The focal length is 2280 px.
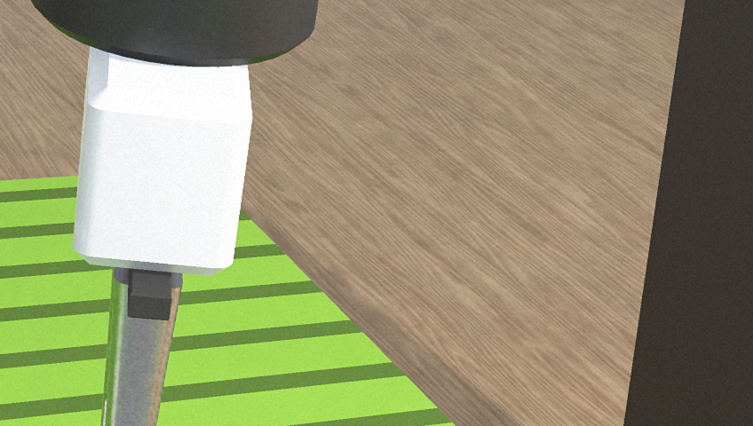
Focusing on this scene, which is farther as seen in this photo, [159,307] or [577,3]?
[577,3]

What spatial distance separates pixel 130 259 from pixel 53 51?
3.574 m

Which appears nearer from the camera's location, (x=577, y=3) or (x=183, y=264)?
(x=183, y=264)

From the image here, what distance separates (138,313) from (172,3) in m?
0.066

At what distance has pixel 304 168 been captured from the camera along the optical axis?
357.6 cm

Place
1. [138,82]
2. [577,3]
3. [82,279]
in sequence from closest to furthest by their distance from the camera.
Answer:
[138,82] → [82,279] → [577,3]

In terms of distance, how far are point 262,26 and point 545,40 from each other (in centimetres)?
389.2

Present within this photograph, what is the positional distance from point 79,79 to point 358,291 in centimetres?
95.0

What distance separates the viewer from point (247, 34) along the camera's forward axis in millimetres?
491

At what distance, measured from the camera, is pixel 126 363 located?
510 mm

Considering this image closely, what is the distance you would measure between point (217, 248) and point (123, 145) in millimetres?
31

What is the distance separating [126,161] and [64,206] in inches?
34.44

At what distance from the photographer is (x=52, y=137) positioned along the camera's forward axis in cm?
360.4

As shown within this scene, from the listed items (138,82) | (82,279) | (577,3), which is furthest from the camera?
(577,3)

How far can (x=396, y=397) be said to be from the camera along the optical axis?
3.752 ft

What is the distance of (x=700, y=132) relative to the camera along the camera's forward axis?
1.881 metres

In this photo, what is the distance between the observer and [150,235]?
1.597 ft

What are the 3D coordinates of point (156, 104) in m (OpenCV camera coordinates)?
(-0.046, -0.023, 0.476)

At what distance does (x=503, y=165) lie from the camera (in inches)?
144.57

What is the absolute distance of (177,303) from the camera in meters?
0.505

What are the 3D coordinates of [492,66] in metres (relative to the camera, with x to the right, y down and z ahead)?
(0.212, -0.269, 4.172)

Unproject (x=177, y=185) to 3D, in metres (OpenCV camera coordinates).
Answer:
(-0.042, -0.006, 0.482)
